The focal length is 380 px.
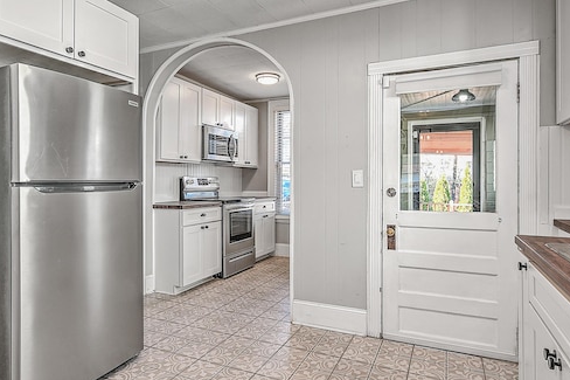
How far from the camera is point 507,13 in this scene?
243 cm

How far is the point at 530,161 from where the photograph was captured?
7.88ft

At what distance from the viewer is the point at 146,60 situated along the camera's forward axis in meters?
3.77

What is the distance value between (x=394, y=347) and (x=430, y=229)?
0.84 metres

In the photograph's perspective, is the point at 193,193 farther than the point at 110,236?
Yes

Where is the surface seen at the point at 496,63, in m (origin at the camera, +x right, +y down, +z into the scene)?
(1.36, -0.81, 2.48)

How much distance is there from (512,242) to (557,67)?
1092 mm

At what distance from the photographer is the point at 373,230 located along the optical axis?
2.81m

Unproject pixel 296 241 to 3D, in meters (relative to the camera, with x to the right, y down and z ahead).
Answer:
(0.09, 0.41, 3.09)

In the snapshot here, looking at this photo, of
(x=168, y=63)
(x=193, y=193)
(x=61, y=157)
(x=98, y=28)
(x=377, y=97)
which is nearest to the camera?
(x=61, y=157)

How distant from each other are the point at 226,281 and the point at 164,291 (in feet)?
2.45

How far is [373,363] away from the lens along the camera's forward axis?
243 cm

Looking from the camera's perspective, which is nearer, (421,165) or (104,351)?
(104,351)

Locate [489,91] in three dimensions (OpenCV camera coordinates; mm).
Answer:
(1337, -642, 2521)

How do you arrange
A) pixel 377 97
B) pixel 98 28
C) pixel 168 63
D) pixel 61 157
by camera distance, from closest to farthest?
1. pixel 61 157
2. pixel 98 28
3. pixel 377 97
4. pixel 168 63

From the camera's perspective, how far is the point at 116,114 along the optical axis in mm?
2202

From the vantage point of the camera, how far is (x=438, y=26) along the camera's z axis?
2.61 metres

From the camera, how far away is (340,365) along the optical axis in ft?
7.88

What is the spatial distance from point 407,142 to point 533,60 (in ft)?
2.89

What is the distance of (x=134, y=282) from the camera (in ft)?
7.81

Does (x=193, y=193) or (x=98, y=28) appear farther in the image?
(x=193, y=193)

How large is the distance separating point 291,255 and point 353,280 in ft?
1.74

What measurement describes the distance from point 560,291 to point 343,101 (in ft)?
6.75
